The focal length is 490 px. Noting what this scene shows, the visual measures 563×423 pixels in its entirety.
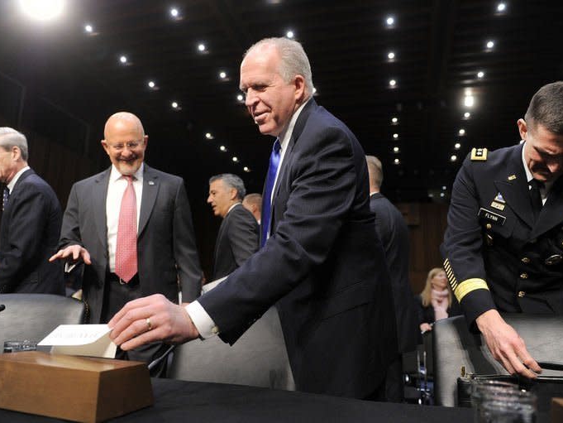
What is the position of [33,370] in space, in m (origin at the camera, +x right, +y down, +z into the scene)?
(-0.40, 0.26, 0.80)

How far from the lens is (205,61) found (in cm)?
770

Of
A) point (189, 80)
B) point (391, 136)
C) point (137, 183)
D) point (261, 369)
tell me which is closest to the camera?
point (261, 369)

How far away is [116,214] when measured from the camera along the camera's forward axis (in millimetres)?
2282

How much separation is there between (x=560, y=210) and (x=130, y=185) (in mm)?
1802

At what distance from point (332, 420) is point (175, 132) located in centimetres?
1025

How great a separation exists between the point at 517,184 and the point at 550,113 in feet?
1.00

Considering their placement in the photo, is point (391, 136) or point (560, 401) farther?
point (391, 136)

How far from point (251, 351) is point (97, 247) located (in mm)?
1167

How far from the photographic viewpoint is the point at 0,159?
281 centimetres

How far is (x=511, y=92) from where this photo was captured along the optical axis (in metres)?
8.30

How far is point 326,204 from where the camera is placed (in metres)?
1.16

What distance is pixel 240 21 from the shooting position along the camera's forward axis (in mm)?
6633

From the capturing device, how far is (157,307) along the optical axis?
90 centimetres

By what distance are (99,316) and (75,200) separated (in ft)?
1.93

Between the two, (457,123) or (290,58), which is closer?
(290,58)

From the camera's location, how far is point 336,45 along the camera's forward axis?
718 centimetres

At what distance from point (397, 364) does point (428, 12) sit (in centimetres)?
566

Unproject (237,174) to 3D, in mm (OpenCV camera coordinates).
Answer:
(-1178, -1000, 13142)

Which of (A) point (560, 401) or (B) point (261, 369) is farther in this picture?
(B) point (261, 369)

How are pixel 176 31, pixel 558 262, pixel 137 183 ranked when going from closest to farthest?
1. pixel 558 262
2. pixel 137 183
3. pixel 176 31

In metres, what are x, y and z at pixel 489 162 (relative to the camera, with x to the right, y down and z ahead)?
(0.69, -0.16, 1.63)

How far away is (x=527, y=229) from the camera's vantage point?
1528 mm
